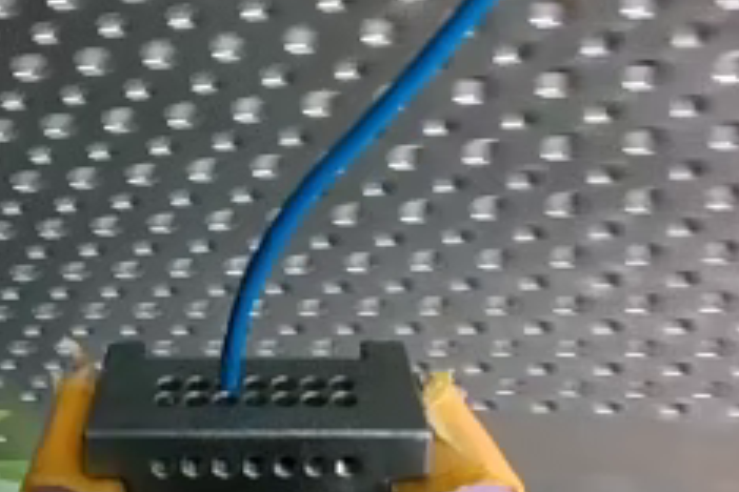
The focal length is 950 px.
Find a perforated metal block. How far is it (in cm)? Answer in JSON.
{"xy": [301, 443], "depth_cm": 11.1}
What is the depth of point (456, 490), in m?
0.11
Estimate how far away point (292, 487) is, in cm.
11.3
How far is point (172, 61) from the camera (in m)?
0.26
